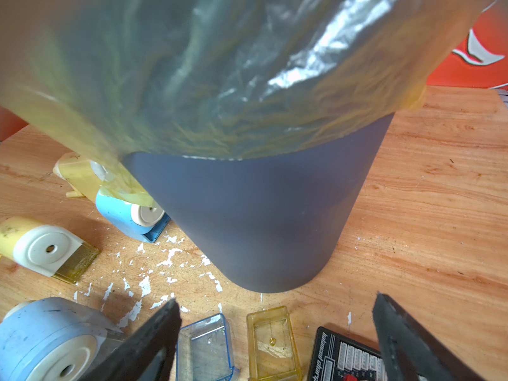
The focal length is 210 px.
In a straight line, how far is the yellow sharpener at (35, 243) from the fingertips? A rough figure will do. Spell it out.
three hundred four millimetres
